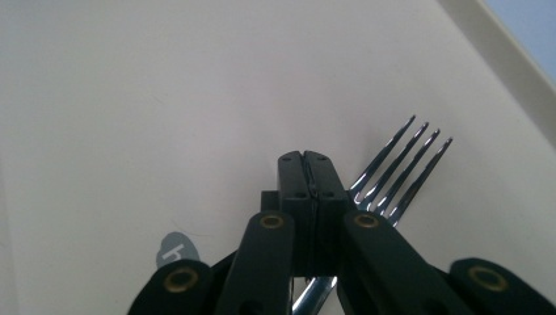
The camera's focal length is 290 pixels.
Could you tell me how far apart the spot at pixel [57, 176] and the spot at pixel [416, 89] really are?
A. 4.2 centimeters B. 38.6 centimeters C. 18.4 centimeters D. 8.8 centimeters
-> C.
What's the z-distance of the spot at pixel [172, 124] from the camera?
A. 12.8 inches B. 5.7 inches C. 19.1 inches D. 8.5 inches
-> B.
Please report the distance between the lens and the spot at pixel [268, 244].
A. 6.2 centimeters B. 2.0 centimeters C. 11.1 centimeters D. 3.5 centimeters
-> A.
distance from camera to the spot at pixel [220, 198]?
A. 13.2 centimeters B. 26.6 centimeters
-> A.
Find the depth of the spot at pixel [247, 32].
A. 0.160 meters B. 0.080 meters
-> A.
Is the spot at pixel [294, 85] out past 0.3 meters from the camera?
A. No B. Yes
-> A.
